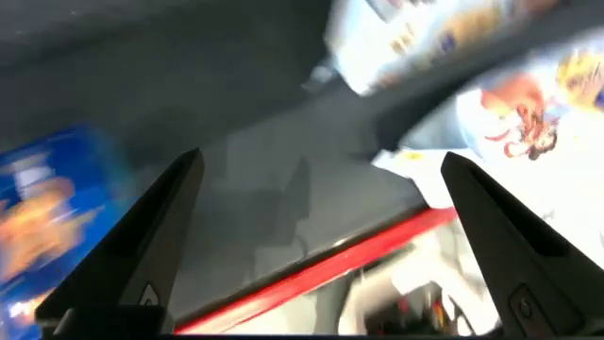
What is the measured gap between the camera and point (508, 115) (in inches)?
8.48

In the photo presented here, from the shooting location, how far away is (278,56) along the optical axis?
0.341 meters

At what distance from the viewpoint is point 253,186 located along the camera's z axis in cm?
30.7

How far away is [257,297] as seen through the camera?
285mm

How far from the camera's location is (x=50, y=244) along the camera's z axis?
239 millimetres

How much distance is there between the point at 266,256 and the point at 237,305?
5.0 cm

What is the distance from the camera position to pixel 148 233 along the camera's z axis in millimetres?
85

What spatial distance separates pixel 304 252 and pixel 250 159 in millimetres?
105

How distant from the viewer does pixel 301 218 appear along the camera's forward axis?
301mm

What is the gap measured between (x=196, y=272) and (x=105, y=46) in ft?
0.860

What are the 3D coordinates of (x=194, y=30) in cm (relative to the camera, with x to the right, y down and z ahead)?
(-11.3, -16.1, 34.6)

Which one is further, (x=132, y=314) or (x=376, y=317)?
(x=376, y=317)

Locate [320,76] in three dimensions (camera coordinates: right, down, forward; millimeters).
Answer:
(25, -107, 336)

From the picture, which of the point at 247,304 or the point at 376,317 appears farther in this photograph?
the point at 376,317

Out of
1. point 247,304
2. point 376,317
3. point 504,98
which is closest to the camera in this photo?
point 504,98

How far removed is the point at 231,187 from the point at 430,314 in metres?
0.949

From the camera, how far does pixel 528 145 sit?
0.212m

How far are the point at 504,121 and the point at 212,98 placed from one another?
0.262m

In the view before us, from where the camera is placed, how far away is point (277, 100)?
32.9cm

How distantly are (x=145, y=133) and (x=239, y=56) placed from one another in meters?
0.128

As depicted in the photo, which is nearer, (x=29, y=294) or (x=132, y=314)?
(x=132, y=314)

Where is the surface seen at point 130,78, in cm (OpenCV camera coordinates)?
(-17.6, -10.3, 33.1)

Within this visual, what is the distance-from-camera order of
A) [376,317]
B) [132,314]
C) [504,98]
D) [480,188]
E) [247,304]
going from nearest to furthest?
[132,314], [480,188], [504,98], [247,304], [376,317]
